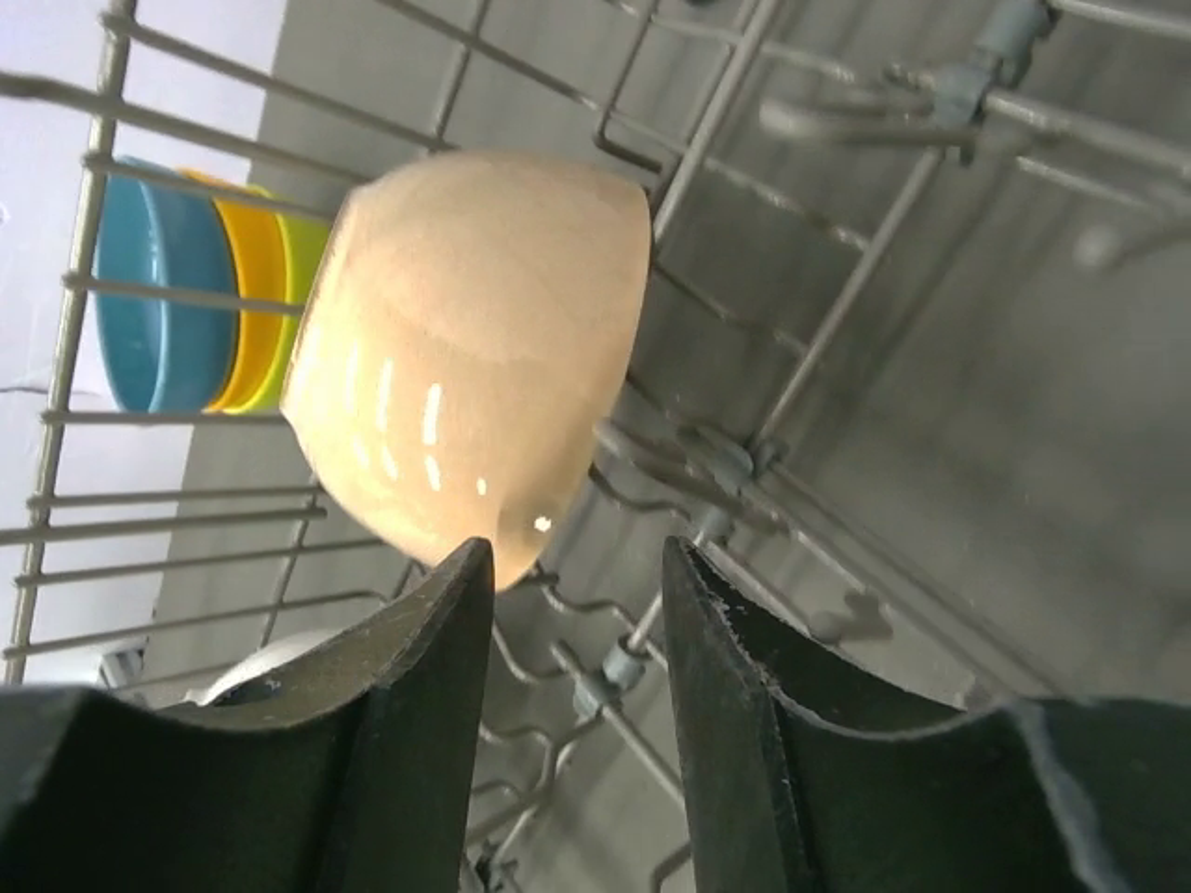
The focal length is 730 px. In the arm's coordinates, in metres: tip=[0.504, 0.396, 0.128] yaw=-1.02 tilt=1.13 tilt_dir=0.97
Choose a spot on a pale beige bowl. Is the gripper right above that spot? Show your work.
Pale beige bowl: pixel (460, 361)
Going straight down, the gripper lands at: (779, 543)
Gap right in the image ≈ -0.024 m
Gap up in the image ≈ 0.041 m
Image right, in the arm's axes = (cos(yaw), sin(yaw)) = (cos(-1.02), sin(-1.02)) = (0.523, -0.852)
Image up, in the arm's axes = (-sin(yaw), cos(yaw)) = (0.852, 0.523)
Move = gap right · image right + gap up · image up = -0.024 · (0.523, -0.852) + 0.041 · (0.852, 0.523) = (0.022, 0.042) m
Goal = tip + move = (0.504, 0.396) + (0.022, 0.042) = (0.526, 0.438) m
Distance to move = √(0.022² + 0.042²) = 0.047 m
Lined up (within 0.02 m)? 0.047 ≥ 0.02, so no
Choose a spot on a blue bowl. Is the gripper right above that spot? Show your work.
Blue bowl: pixel (168, 348)
Going straight down, the gripper lands at: (779, 543)
Gap right in the image ≈ -0.210 m
Gap up in the image ≈ 0.074 m
Image right, in the arm's axes = (cos(yaw), sin(yaw)) = (cos(-1.02), sin(-1.02)) = (0.523, -0.852)
Image up, in the arm's axes = (-sin(yaw), cos(yaw)) = (0.852, 0.523)
Move = gap right · image right + gap up · image up = -0.210 · (0.523, -0.852) + 0.074 · (0.852, 0.523) = (-0.047, 0.218) m
Goal = tip + move = (0.504, 0.396) + (-0.047, 0.218) = (0.457, 0.614) m
Distance to move = √((-0.047)² + 0.218²) = 0.223 m
Lined up (within 0.02 m)? 0.223 ≥ 0.02, so no
